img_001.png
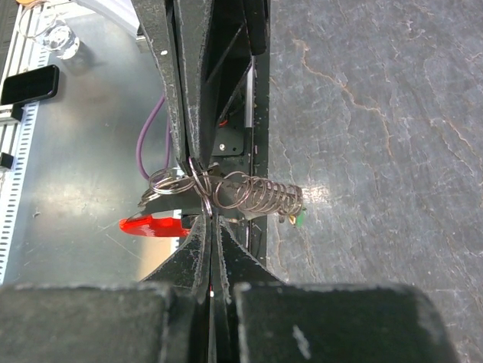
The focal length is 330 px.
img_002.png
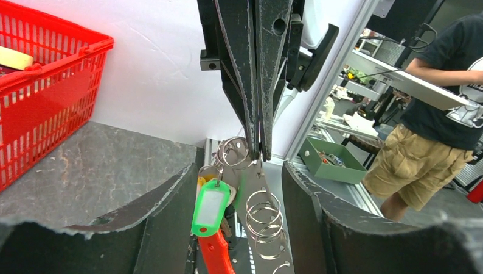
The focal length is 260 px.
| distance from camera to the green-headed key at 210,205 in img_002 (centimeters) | 18.9 |
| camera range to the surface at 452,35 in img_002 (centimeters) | 108.2 |
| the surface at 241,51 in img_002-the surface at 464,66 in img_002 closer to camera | surface at 241,51 in img_002 |
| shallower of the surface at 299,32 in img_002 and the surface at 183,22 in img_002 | surface at 299,32 in img_002 |
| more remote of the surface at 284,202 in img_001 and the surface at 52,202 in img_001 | surface at 52,202 in img_001 |
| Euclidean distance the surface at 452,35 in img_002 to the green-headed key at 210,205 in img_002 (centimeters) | 135.8 |
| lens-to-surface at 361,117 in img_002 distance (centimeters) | 141.6 |
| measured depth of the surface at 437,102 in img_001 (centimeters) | 51.5 |
